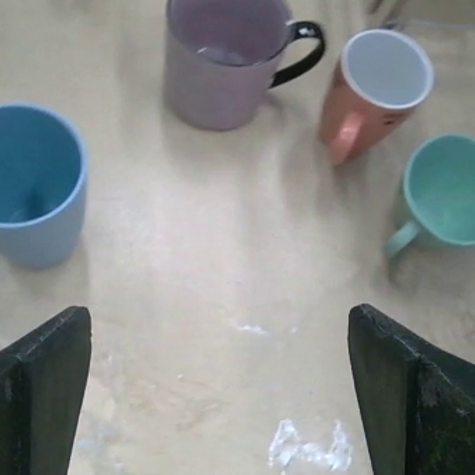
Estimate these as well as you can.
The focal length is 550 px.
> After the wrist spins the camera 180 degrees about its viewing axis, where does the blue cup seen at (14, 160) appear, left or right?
right
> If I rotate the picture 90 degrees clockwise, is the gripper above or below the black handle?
above
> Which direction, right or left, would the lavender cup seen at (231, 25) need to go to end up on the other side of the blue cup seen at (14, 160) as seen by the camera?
left
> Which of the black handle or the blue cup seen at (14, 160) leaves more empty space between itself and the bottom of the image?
the black handle
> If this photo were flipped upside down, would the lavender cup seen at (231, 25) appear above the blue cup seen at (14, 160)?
no
